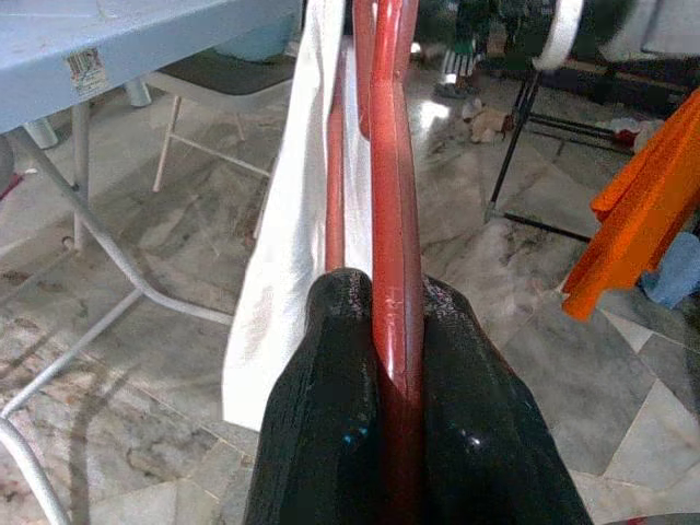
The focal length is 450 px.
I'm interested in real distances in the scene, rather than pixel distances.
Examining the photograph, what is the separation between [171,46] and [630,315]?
110.2 cm

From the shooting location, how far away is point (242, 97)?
102.8 centimetres

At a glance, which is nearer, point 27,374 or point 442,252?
point 27,374

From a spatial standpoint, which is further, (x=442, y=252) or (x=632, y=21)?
(x=442, y=252)

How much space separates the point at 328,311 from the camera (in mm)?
73

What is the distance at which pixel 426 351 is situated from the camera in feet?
0.22

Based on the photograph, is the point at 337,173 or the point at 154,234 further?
the point at 154,234

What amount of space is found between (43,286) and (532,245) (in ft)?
4.08

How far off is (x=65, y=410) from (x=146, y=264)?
0.38 m

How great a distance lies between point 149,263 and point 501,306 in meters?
0.88

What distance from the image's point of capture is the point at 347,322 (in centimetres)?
7.0

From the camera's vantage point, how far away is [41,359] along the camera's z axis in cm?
90.7

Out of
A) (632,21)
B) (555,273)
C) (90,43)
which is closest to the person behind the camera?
(632,21)

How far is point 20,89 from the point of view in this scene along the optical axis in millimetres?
332

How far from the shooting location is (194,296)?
3.467 ft

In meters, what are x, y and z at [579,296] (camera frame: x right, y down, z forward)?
(0.524, 0.079, 1.025)

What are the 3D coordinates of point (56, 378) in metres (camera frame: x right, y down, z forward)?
(-0.594, 0.233, 0.887)

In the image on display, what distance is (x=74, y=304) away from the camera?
99.7 cm

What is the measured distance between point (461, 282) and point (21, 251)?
43.25 inches

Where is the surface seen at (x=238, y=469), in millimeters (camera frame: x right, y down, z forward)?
(-211, 384, 824)

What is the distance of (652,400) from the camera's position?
89.7 cm

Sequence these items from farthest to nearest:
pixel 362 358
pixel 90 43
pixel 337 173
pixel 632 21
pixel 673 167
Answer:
pixel 673 167
pixel 90 43
pixel 632 21
pixel 337 173
pixel 362 358

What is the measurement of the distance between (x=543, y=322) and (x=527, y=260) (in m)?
0.22
